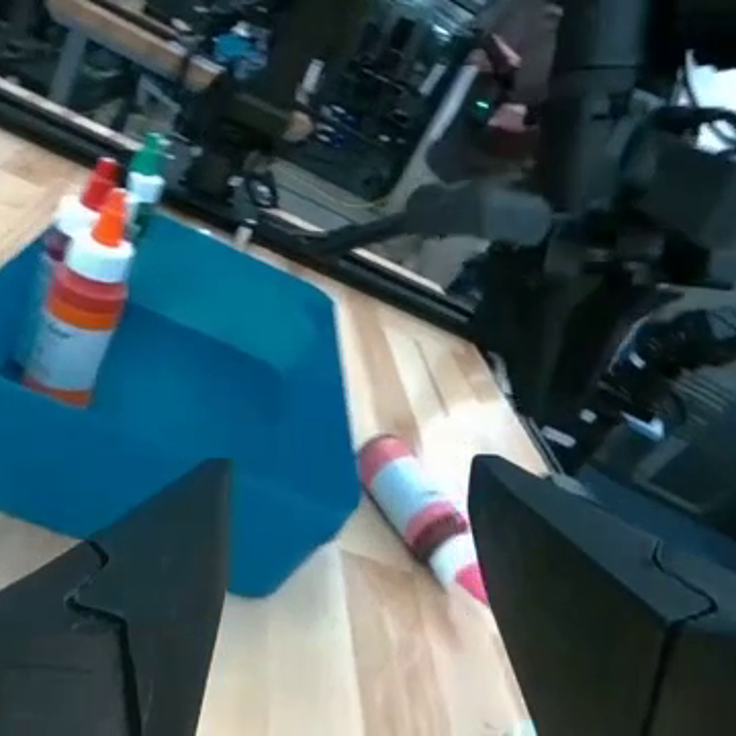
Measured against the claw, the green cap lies left.
